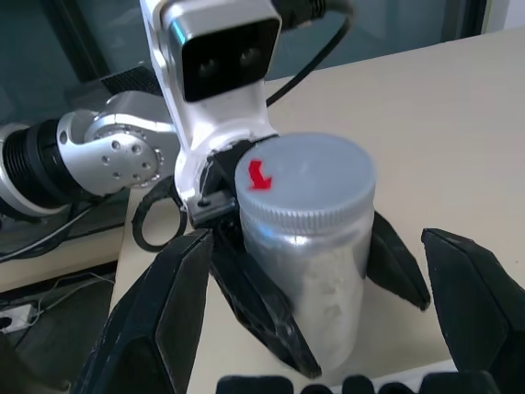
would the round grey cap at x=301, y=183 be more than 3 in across No.
